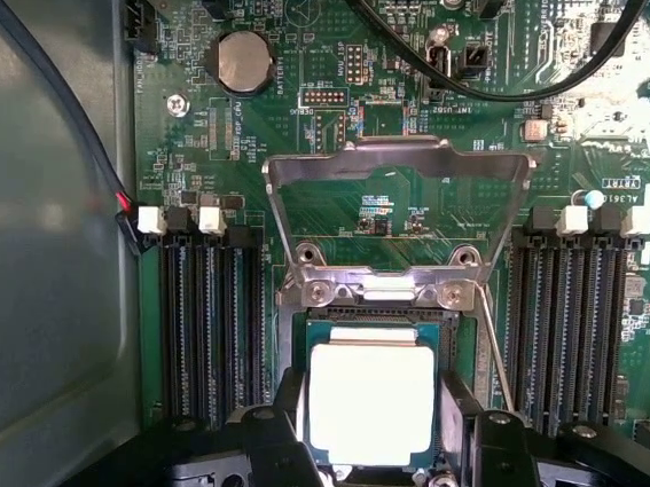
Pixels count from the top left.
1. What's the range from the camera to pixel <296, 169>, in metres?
0.105m
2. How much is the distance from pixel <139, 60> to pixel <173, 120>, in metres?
0.025m
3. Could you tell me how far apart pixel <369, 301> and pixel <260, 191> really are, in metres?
0.055m
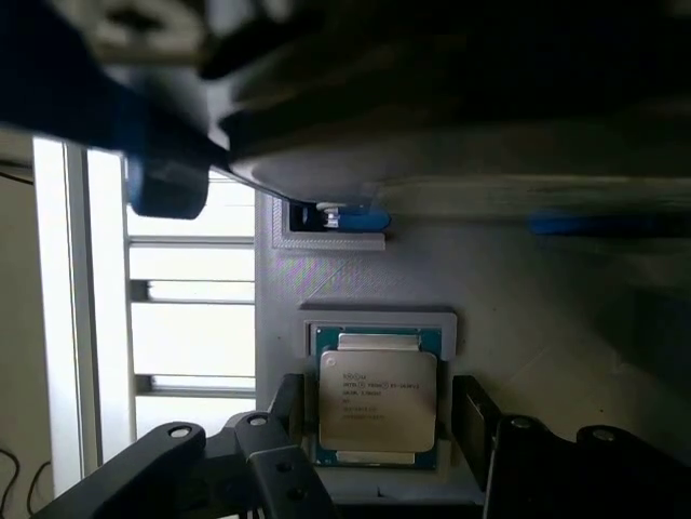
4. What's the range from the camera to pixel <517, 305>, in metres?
0.160m
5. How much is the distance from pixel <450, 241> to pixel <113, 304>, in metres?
0.137m
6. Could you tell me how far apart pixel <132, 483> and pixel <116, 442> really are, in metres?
0.123m
